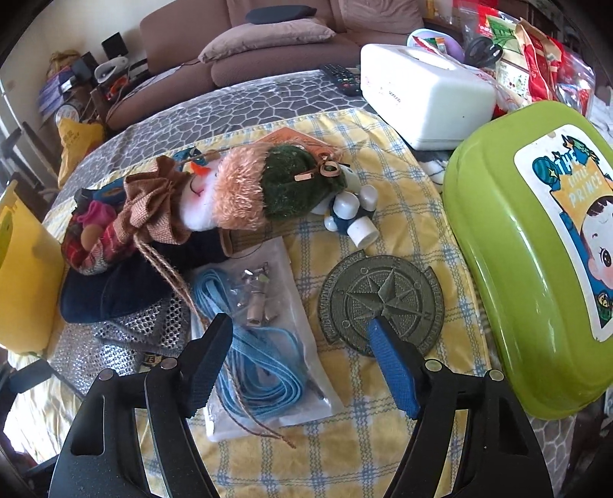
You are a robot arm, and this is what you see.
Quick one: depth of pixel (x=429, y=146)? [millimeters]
211 millimeters
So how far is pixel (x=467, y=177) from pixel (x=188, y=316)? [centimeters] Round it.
23 centimeters
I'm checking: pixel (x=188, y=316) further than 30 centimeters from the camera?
no
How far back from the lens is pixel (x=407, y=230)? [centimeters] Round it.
17 centimeters
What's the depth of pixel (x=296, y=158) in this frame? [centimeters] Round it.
13 centimeters
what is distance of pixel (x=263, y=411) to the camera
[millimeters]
112 millimeters
